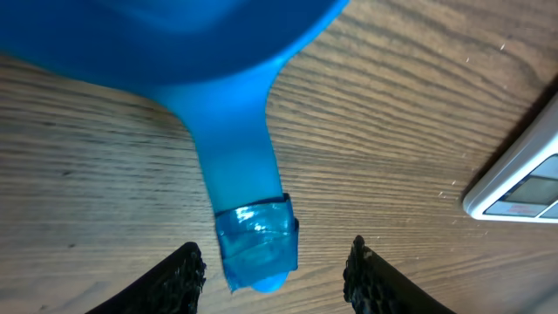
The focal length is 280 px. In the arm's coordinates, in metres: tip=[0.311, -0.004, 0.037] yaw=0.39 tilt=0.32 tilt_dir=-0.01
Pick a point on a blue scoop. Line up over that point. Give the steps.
Blue scoop: at (227, 56)
Going straight down, the gripper lands at: (277, 257)
Gap right in the image ≈ -0.010 m
Gap up in the image ≈ 0.066 m
Image right, in the arm's axes = (cos(yaw), sin(yaw)) = (cos(0.39), sin(0.39)) = (0.925, 0.380)
Image up, in the arm's axes = (-sin(yaw), cos(yaw)) = (-0.380, 0.925)
Move = gap right × image right + gap up × image up = -0.010 × (0.925, 0.380) + 0.066 × (-0.380, 0.925) = (-0.034, 0.057) m
Target = tip + move = (0.311, -0.004) + (-0.034, 0.057) = (0.277, 0.053) m
Length of the move = √((-0.034)² + 0.057²) = 0.066 m
Lined up to begin with (within 0.02 m)? 0.066 ≥ 0.02, so no
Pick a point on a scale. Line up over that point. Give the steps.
Scale: at (514, 194)
Going straight down, the gripper lands at: (277, 257)
Gap right in the image ≈ 0.172 m
Gap up in the image ≈ -0.039 m (measured in the arm's xy plane; from this camera angle, the point appears above the landing spot)
Image right, in the arm's axes = (cos(yaw), sin(yaw)) = (cos(0.39), sin(0.39)) = (0.925, 0.380)
Image up, in the arm's axes = (-sin(yaw), cos(yaw)) = (-0.380, 0.925)
Move = gap right × image right + gap up × image up = 0.172 × (0.925, 0.380) + (-0.039) × (-0.380, 0.925) = (0.174, 0.029) m
Target = tip + move = (0.311, -0.004) + (0.174, 0.029) = (0.485, 0.025) m
Length of the move = √(0.174² + 0.029²) = 0.176 m
Lined up to begin with (within 0.02 m)? 0.176 ≥ 0.02, so no
